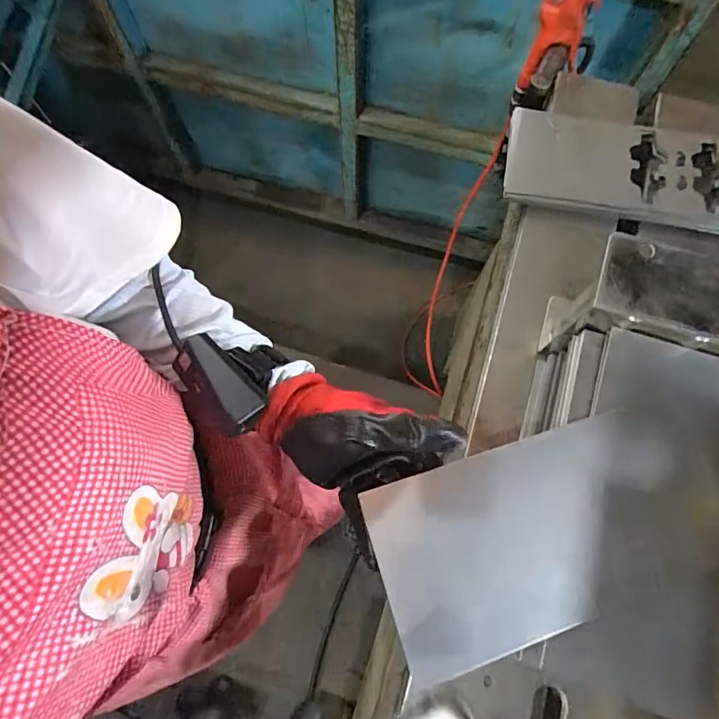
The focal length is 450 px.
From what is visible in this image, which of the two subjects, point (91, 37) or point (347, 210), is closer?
point (91, 37)

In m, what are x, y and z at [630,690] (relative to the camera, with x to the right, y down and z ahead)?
(0.192, 0.234, 0.324)

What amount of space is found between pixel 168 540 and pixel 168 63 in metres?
1.268

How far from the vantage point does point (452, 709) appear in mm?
199

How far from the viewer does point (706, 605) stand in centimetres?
30.4

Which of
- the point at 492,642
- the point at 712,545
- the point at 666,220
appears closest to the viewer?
the point at 492,642

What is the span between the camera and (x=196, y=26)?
104.1 cm

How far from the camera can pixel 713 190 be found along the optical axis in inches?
20.86

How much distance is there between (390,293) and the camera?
150.3 centimetres

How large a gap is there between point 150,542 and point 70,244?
17.7cm

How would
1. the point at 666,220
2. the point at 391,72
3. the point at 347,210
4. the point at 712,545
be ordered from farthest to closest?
1. the point at 347,210
2. the point at 391,72
3. the point at 666,220
4. the point at 712,545

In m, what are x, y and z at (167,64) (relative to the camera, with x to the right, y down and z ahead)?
(-0.487, -0.750, 1.139)

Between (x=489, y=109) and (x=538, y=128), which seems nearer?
(x=538, y=128)

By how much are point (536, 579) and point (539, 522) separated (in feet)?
0.119

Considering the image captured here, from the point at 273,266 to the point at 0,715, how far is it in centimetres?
135.8

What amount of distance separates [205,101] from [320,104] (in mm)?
361

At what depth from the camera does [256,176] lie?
1491 millimetres

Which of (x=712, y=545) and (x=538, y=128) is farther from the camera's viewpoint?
(x=538, y=128)

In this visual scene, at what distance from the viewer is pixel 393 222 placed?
4.946ft

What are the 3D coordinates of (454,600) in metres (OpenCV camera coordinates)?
(0.061, 0.154, 0.293)

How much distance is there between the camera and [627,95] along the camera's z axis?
0.537 meters

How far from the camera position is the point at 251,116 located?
1.295m

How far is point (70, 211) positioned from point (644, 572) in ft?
1.402
